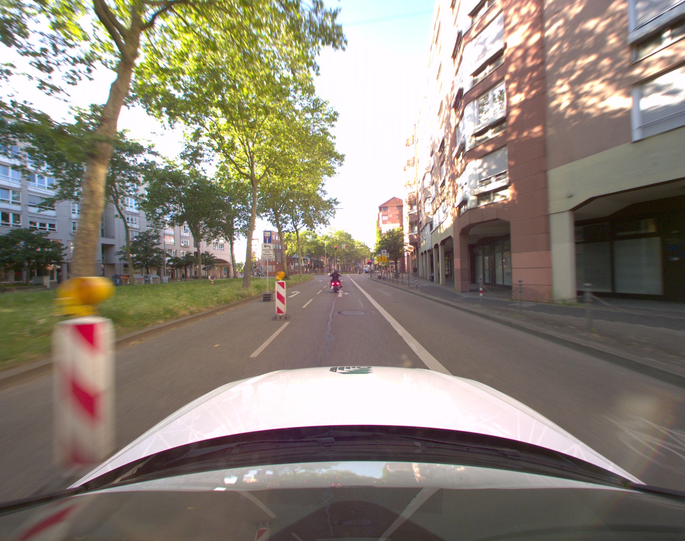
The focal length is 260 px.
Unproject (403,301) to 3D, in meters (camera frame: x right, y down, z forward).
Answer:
(2.77, 1.56, 12.57)

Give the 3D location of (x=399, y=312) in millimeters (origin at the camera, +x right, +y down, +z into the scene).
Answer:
(1884, 1549, 9295)

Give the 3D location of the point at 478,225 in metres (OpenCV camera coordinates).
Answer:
(6.25, -2.06, 12.20)

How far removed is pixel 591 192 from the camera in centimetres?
796

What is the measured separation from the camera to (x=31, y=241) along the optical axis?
90.6ft

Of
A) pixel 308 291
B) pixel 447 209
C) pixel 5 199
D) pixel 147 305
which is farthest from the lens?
pixel 5 199

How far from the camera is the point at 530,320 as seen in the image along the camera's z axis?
6.80 metres

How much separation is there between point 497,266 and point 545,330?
11544 millimetres

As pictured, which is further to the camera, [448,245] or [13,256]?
[13,256]

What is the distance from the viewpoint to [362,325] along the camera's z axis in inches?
284

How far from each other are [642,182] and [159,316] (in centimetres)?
1393

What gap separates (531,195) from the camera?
9.49m

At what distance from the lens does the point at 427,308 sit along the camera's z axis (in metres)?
10.0

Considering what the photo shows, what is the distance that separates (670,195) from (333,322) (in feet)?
36.9

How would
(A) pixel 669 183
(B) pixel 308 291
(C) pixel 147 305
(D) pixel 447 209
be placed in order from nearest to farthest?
(A) pixel 669 183, (C) pixel 147 305, (D) pixel 447 209, (B) pixel 308 291

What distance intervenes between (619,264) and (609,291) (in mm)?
1057

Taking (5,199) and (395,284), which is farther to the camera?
(5,199)

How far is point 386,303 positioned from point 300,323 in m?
5.17

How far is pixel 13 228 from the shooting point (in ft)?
99.3

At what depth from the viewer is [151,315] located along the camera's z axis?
7.49 meters

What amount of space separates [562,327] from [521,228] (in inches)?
205

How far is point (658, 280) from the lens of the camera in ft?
28.2

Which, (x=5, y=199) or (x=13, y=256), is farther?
(x=5, y=199)
